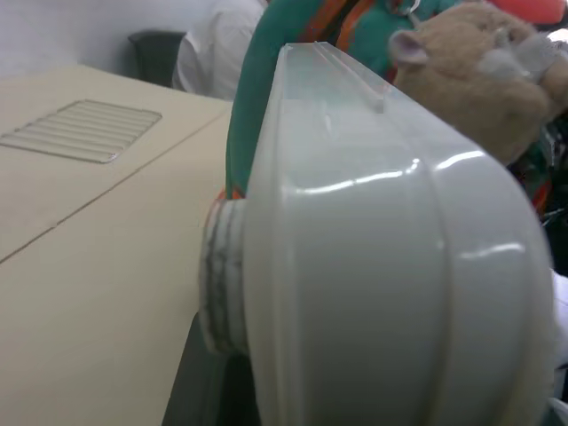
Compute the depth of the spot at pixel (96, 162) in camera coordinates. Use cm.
44.0 centimeters or so.
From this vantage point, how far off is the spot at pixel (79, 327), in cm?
The depth is 25.5 centimeters.
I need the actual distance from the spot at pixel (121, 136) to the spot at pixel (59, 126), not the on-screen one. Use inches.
Around 3.4 inches.
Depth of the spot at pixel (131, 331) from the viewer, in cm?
Somewhere near 26.1 centimeters.
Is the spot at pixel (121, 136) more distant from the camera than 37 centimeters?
Yes
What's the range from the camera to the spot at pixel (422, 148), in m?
About 0.069 meters.
